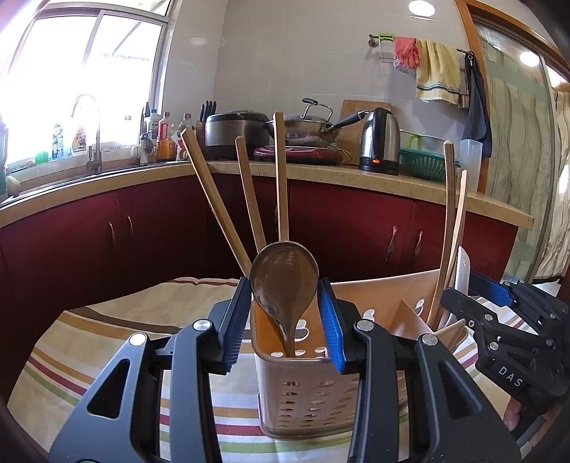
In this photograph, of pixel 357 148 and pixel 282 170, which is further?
pixel 357 148

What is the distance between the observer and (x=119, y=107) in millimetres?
838

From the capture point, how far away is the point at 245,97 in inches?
48.91

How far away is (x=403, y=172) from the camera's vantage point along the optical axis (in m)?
0.807

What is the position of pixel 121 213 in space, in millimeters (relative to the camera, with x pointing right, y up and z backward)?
(-468, 47, -498)

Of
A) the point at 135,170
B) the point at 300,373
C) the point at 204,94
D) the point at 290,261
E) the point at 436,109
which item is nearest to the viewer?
the point at 300,373

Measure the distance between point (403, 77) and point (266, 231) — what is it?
1.026 m

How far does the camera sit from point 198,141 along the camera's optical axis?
0.984 m

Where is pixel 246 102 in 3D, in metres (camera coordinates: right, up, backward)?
(-0.254, 0.834, -1.253)

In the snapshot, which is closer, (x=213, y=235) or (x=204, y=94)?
(x=213, y=235)

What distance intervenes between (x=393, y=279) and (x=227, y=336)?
13.1 cm

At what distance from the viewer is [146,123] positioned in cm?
91.1

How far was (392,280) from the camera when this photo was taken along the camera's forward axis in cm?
15.1

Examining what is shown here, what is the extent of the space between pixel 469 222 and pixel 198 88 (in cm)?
165.4

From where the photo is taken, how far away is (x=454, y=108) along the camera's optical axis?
2.353 ft

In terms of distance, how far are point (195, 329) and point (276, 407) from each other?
90mm

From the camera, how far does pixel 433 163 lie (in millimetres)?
654

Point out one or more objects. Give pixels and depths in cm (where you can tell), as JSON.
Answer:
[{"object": "brown spoon", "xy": [285, 281], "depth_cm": 11.1}, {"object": "beige perforated utensil holder", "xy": [306, 399], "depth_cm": 10.1}, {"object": "striped tablecloth", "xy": [89, 349]}]
